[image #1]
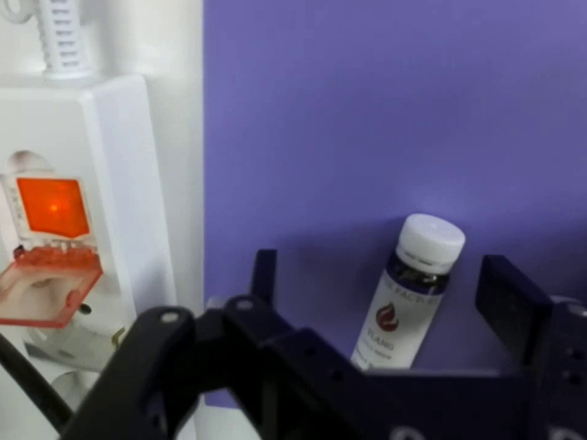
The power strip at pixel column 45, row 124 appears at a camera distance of 5.3 inches.
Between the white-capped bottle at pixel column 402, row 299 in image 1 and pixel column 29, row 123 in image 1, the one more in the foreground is pixel column 29, row 123 in image 1.
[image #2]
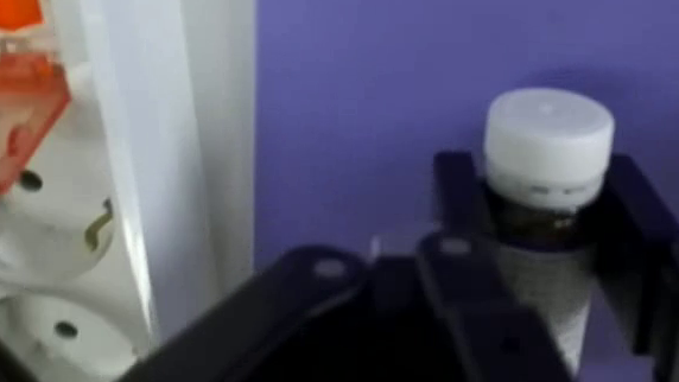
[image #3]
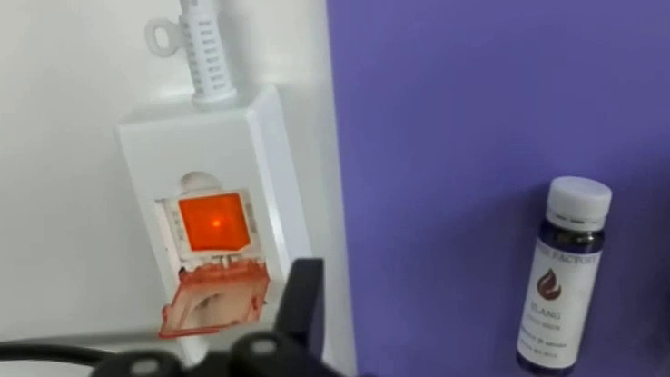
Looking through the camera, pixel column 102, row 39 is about 9.9 inches away.
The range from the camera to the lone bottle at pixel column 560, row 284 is 9.5 inches.
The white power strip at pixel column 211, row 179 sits 8.9 inches from the camera.
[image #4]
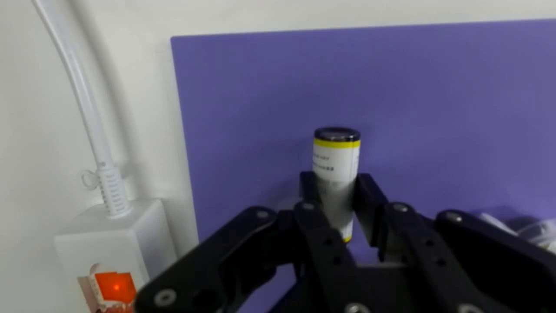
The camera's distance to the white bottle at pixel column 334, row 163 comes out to 6.3 inches.
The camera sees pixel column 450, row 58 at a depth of 6.7 inches.
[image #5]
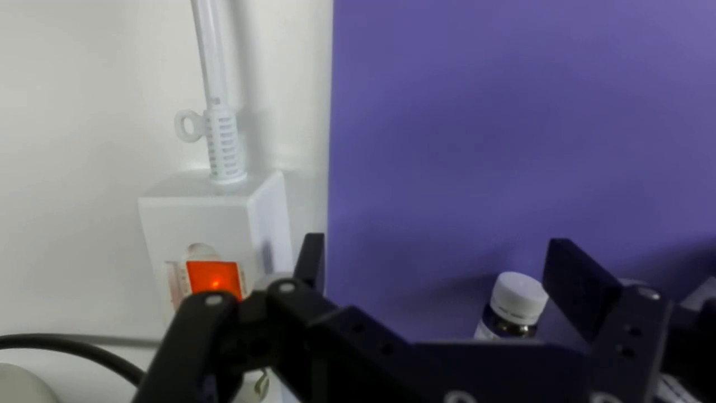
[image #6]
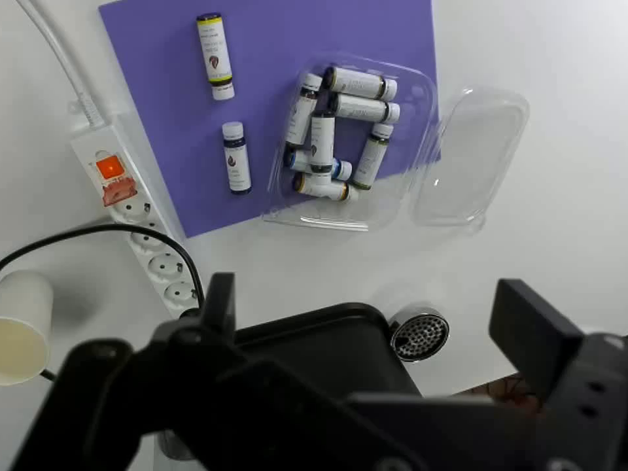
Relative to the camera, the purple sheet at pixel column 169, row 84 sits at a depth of 18.8 inches.
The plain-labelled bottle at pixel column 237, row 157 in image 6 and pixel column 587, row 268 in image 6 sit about 23.8 inches from each other.
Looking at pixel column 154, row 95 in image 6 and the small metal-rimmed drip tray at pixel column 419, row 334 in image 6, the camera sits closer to pixel column 154, row 95 in image 6.
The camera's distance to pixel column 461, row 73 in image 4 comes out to 6.8 inches.
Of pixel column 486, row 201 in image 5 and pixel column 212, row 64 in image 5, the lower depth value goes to pixel column 212, row 64 in image 5.
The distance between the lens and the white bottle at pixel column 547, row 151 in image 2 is 5.9 inches.
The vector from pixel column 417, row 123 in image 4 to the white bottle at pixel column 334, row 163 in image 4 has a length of 2.3 inches.
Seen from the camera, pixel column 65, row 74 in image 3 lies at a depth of 10.1 inches.
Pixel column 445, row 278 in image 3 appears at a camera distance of 10.7 inches.
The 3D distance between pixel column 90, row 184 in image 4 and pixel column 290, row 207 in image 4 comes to 4.7 inches.
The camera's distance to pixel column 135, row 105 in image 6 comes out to 18.9 inches.
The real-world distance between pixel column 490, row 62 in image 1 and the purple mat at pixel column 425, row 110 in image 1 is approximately 1.0 inches.
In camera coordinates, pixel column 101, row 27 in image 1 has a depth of 6.2 inches.
